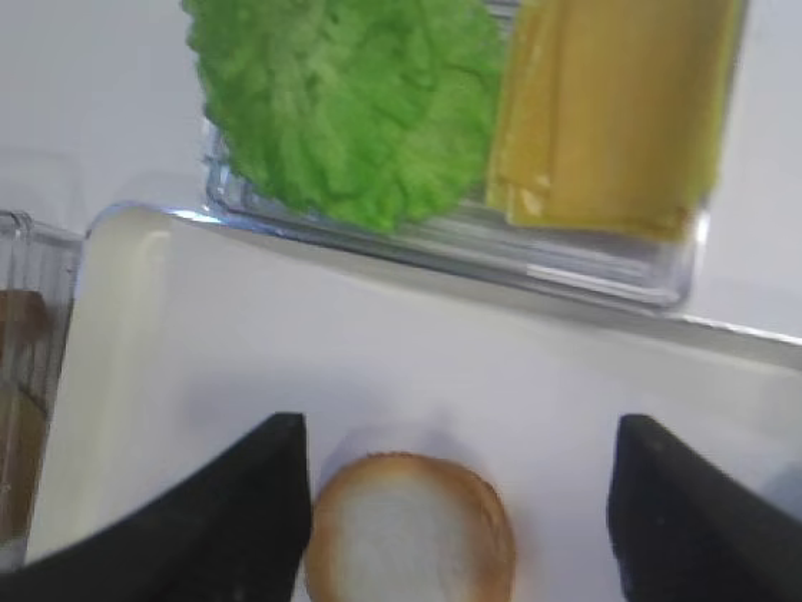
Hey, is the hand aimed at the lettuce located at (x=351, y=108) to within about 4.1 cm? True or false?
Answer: false
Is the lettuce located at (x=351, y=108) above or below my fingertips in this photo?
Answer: above
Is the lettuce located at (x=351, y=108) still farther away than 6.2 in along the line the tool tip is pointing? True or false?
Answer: true
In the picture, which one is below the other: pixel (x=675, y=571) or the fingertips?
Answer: pixel (x=675, y=571)
